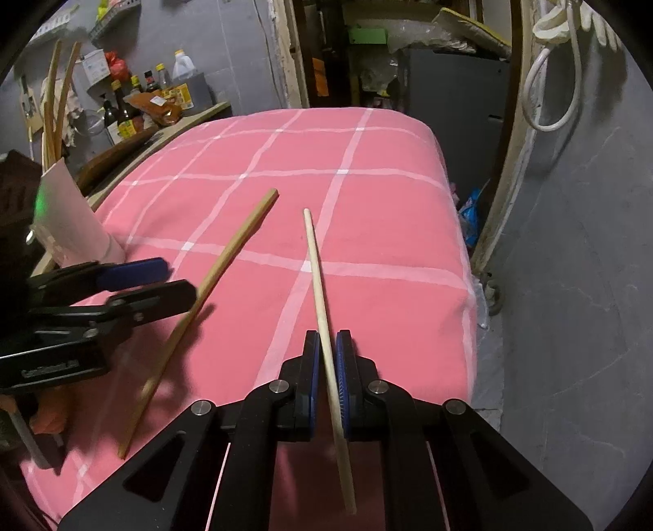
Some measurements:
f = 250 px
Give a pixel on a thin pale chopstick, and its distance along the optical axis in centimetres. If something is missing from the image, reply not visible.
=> (316, 266), 16 centimeters
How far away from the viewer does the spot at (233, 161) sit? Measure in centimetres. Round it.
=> 27
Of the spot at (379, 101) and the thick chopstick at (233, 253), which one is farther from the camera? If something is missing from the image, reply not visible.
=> spot at (379, 101)
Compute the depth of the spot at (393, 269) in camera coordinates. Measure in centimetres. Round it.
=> 15
